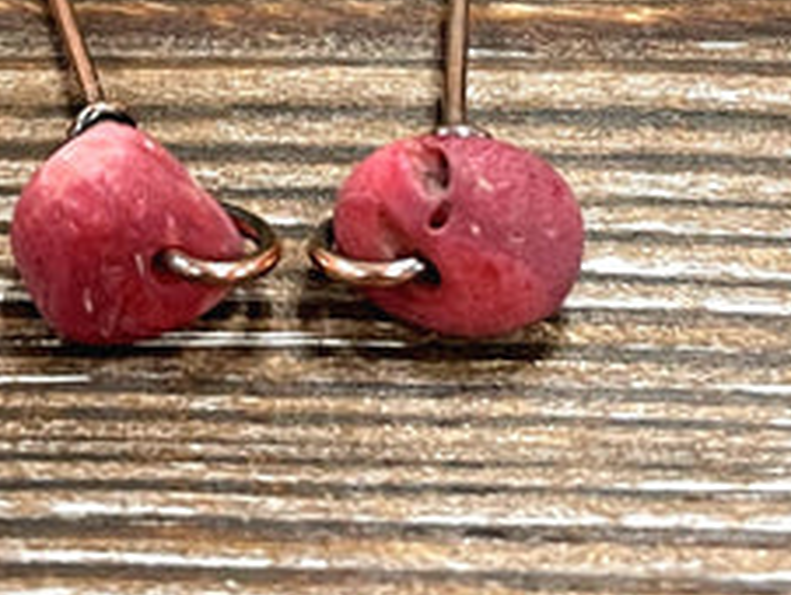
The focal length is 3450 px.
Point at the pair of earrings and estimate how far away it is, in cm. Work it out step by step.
Pixel: (376, 236)
Opposite edges: (19, 208), (579, 215)
Size in pixels = √((579 - 19)² + (215 - 208)²) = 560 px
True size ≈ 2.0 cm
Depth = focal length · true size / size in pixels = 3450 · 2.0 / 560 = 12.3 cm
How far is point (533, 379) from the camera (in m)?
0.124
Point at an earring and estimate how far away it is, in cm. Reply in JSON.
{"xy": [456, 208], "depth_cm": 12.1}
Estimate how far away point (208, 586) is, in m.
0.118
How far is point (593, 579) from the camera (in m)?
0.118
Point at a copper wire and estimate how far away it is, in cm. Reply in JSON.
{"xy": [456, 12], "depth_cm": 13.1}
